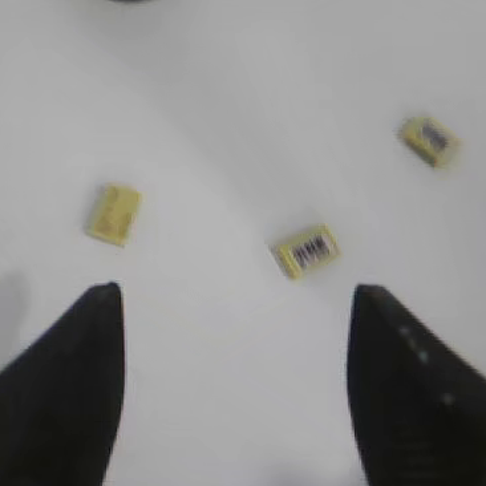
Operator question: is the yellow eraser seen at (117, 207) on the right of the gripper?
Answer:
No
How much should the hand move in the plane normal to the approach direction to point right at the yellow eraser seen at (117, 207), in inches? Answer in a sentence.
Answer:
You'd move 2.5 inches left and 3.5 inches down.
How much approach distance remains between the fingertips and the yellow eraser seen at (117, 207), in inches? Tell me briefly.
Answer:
9.2 inches.
